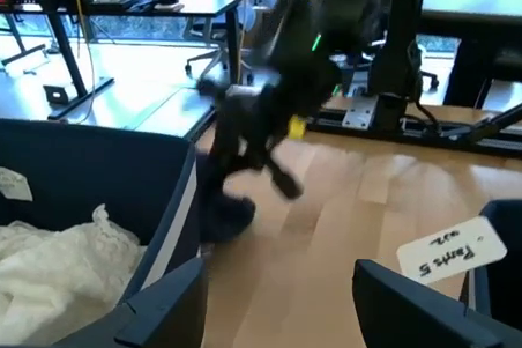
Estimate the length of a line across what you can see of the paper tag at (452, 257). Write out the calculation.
Actual size ≈ 2.5 cm
Edge pixels: (442, 230), (459, 273)
Size in pixels = √((459 - 442)² + (273 - 230)²) = 46 px
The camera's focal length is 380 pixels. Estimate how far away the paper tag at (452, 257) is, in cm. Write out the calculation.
Distance from the camera = focal length × actual size / size in pixels = 380 × 2.5 / 46 = 20.7 cm
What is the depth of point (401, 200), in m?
0.617
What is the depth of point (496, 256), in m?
0.183
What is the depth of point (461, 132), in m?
0.709
